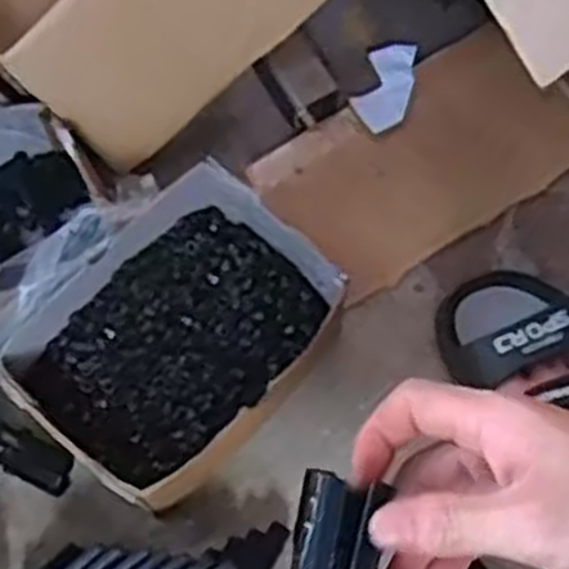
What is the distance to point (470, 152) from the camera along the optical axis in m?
0.814

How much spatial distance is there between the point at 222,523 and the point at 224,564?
62 mm

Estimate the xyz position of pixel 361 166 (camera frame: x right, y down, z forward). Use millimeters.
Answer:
(60, -91, 788)

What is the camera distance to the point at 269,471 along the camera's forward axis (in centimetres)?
71.9

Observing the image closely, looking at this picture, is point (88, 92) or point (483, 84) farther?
point (483, 84)

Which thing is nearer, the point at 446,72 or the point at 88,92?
the point at 88,92

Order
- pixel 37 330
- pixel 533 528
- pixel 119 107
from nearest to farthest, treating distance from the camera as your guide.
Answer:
pixel 533 528, pixel 37 330, pixel 119 107

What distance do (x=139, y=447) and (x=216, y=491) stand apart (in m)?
0.068

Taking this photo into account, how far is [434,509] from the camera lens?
0.369m

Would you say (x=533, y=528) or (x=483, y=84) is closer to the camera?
(x=533, y=528)

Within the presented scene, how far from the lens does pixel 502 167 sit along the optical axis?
0.814 m

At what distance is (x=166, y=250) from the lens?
724 mm

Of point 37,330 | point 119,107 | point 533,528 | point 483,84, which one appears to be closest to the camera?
point 533,528

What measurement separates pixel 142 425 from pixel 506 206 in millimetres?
340

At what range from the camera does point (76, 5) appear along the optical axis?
715 mm

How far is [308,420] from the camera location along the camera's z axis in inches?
28.68

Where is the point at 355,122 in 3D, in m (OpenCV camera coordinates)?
(0.056, -0.126, 0.800)

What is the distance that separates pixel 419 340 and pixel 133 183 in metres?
0.250

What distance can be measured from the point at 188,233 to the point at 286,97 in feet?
0.507

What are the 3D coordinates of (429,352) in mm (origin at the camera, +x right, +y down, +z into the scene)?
(109, 52, 744)

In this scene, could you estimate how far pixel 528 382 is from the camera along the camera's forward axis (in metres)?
0.683

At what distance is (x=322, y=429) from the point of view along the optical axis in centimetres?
73.0

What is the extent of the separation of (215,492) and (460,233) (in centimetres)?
28.3
